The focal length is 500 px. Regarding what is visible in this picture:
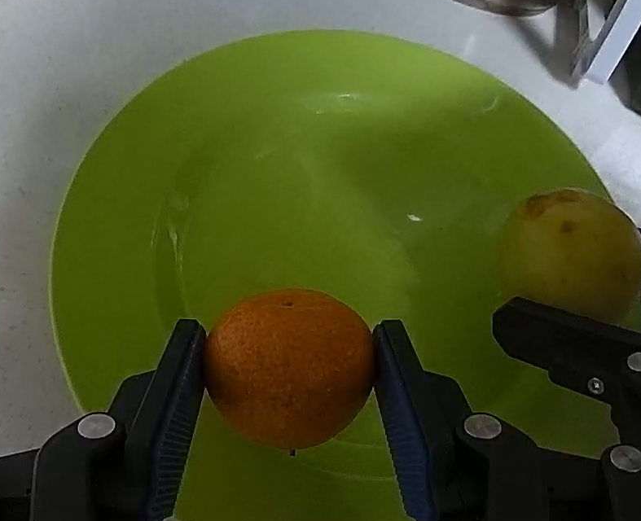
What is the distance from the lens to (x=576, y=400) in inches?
6.13

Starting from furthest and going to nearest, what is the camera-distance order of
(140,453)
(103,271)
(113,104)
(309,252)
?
(113,104) > (309,252) > (103,271) > (140,453)

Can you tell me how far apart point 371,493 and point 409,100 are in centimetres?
16.4

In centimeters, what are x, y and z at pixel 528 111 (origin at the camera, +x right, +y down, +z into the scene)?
(9.8, -6.7, 21.3)

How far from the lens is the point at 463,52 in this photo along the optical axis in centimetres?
26.1

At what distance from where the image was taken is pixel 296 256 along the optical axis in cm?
17.8

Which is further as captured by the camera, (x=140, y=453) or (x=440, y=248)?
(x=440, y=248)

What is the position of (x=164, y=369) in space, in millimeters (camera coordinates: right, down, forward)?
(-31, 22, 95)

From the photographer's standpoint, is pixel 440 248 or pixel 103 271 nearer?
pixel 103 271

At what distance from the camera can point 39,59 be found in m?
0.214

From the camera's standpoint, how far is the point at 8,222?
0.559 feet

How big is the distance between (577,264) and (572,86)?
0.633 feet

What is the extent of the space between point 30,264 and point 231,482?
10.8 centimetres

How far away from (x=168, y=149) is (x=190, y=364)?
0.351ft

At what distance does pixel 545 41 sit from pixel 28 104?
0.309 meters

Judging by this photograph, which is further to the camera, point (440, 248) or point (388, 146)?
point (388, 146)

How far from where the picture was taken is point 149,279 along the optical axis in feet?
0.517

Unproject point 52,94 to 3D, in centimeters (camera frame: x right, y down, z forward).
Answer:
(-12.8, -7.7, 20.4)

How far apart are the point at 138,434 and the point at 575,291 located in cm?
11.5

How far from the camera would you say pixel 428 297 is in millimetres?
178

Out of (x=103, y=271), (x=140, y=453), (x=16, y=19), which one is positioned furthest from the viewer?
(x=16, y=19)

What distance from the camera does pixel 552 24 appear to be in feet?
0.984

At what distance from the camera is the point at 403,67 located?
8.60 inches
